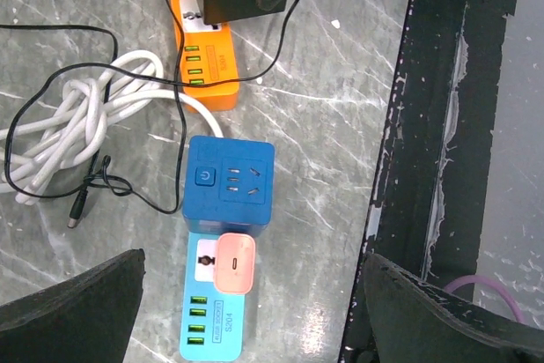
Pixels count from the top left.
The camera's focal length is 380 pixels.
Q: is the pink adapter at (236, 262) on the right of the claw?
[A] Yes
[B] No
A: B
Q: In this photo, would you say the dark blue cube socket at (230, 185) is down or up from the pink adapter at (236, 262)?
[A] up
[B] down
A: A
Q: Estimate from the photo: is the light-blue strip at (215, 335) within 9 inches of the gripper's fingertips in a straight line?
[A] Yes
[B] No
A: A
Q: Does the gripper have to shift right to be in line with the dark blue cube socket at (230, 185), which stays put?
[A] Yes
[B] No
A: B
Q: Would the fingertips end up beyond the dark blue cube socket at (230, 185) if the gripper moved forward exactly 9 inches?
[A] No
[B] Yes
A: B
